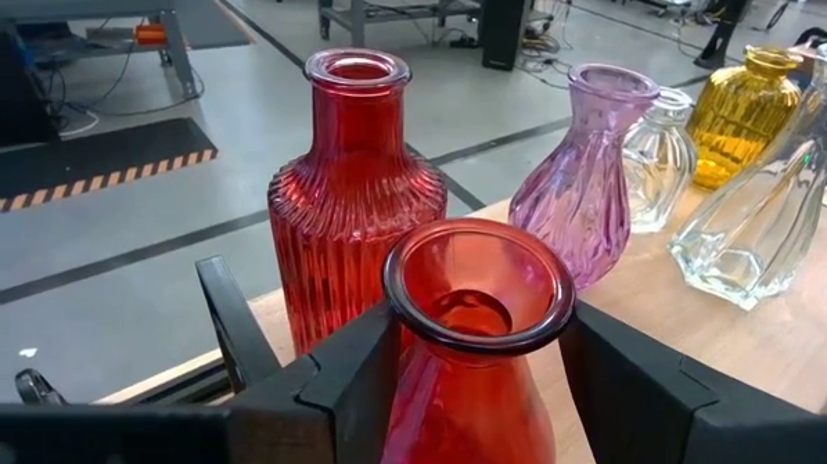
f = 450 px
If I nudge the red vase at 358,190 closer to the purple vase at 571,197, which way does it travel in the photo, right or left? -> right
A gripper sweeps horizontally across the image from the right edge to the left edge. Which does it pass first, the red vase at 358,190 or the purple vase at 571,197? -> the purple vase
